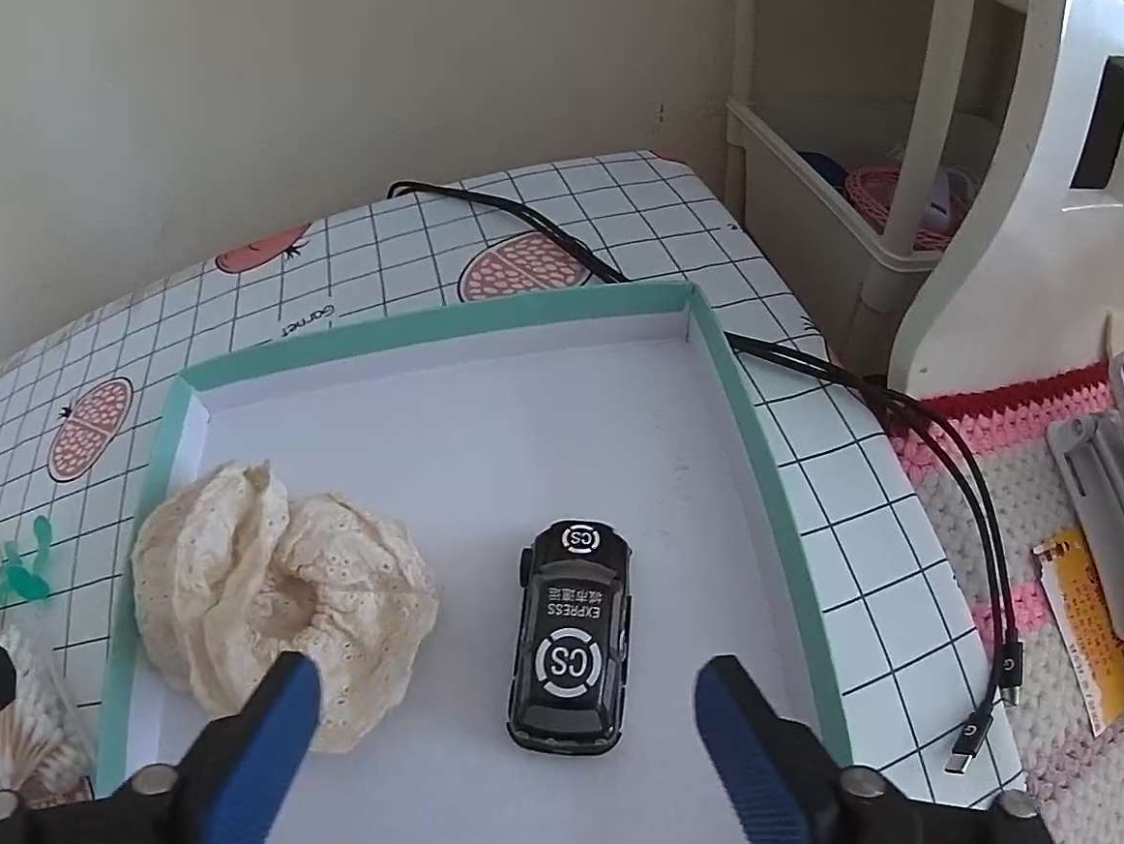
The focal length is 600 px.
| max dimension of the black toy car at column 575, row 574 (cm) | 7 |
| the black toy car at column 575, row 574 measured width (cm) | 3 |
